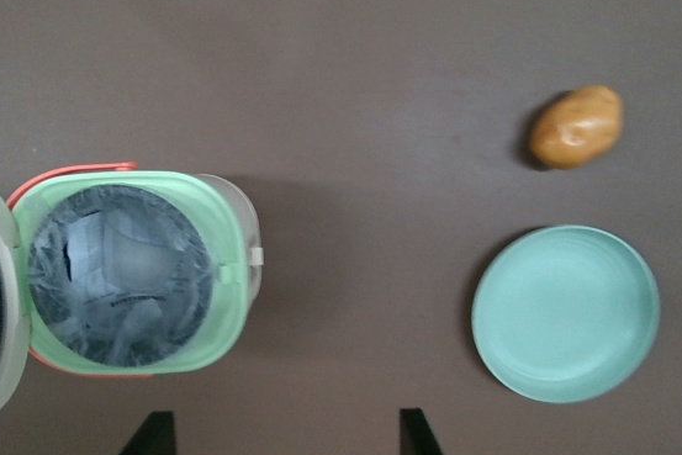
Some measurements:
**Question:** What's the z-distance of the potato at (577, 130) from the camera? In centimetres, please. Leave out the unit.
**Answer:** 45.0

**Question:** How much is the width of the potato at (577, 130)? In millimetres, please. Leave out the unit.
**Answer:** 64

